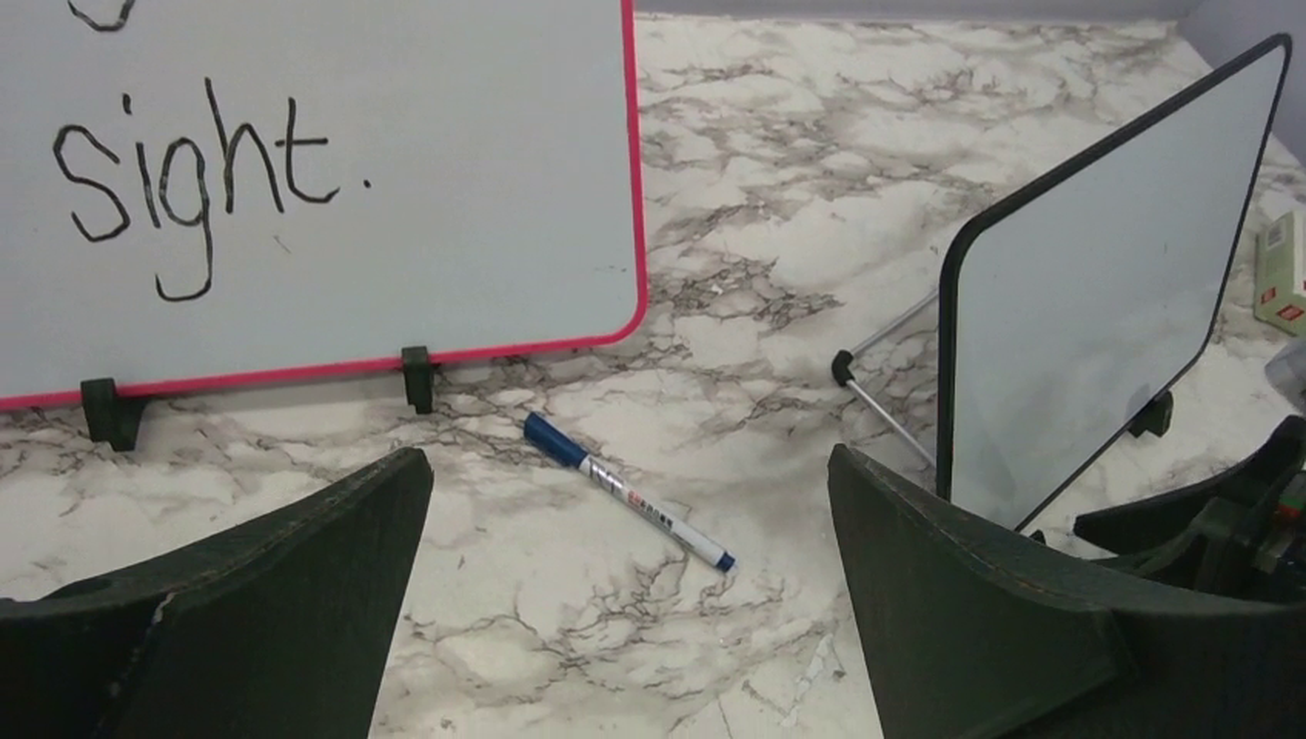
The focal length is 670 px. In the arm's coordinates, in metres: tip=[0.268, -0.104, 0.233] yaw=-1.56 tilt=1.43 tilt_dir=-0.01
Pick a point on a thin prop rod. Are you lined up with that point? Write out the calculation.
Thin prop rod: at (895, 425)
Spot straight below the gripper: (572, 643)
Offset right in the picture ≈ 0.194 m
Offset up in the picture ≈ 0.134 m
Picture right, in the arm's axes = (cos(yaw), sin(yaw)) = (cos(-1.56), sin(-1.56)) = (0.011, -1.000)
Picture up, in the arm's axes = (-sin(yaw), cos(yaw)) = (1.000, 0.011)
Move = offset right × picture right + offset up × picture up = 0.194 × (0.011, -1.000) + 0.134 × (1.000, 0.011) = (0.136, -0.193) m
New position = tip + move = (0.268, -0.104) + (0.136, -0.193) = (0.404, -0.297) m
Distance to move = √(0.136² + (-0.193)²) = 0.236 m
Lined up (within 0.02 m)? 0.236 ≥ 0.02, so no
